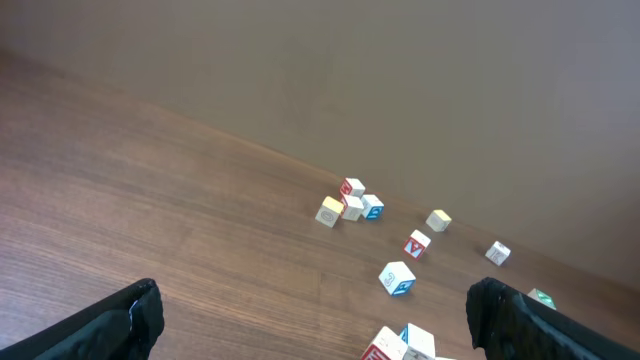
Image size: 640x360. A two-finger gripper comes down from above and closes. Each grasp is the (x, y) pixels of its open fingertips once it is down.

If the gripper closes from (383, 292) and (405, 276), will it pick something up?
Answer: Yes

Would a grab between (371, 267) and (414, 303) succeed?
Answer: Yes

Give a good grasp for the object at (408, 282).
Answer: [[367, 275], [419, 288]]

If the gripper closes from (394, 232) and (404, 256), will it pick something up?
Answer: No

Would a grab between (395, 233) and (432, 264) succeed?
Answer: Yes

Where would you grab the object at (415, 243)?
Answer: [[400, 238], [426, 257]]

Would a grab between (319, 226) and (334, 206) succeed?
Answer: Yes

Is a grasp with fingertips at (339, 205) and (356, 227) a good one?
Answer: No

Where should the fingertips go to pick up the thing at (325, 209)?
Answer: [[313, 208], [341, 223]]

